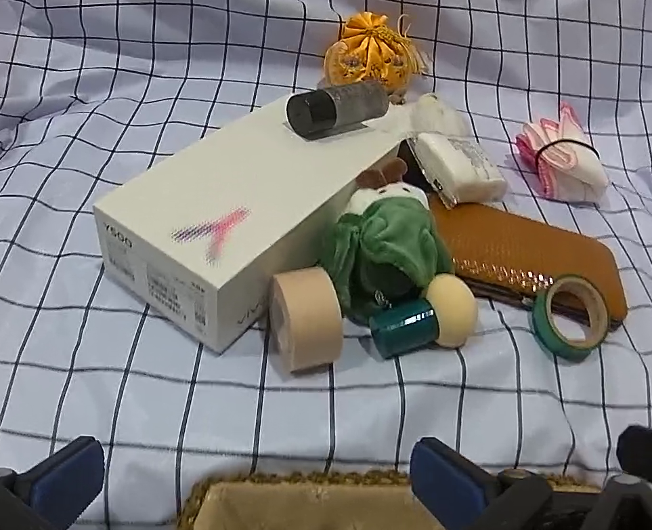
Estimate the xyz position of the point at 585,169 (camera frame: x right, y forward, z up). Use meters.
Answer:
(0.214, 0.373, 0.083)

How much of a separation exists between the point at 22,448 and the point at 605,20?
59.5 centimetres

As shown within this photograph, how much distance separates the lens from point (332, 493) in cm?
21.3

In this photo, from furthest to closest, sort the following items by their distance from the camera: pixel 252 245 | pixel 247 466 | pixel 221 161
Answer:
1. pixel 221 161
2. pixel 252 245
3. pixel 247 466

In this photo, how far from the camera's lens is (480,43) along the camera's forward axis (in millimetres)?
451

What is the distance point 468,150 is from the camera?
1.113 feet

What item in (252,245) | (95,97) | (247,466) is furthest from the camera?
(95,97)

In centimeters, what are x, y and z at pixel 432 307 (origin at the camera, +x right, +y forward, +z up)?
(5.5, 25.5, -2.1)

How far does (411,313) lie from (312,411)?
7.0cm

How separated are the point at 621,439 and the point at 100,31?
493 millimetres

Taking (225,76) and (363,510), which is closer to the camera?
(363,510)

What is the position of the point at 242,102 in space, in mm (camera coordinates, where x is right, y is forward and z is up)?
(-71, 433, 146)

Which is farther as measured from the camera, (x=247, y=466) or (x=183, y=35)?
(x=183, y=35)

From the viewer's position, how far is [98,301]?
0.266 meters

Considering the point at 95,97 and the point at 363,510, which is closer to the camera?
the point at 363,510

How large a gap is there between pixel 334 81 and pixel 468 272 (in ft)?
0.750

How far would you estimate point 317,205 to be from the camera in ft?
0.874

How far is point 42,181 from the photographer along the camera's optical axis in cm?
31.4

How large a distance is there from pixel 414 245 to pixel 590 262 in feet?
0.498

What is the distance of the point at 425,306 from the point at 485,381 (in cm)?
5.1

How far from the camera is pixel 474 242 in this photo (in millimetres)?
313

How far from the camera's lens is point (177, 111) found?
411 millimetres

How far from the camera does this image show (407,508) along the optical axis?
0.725 feet
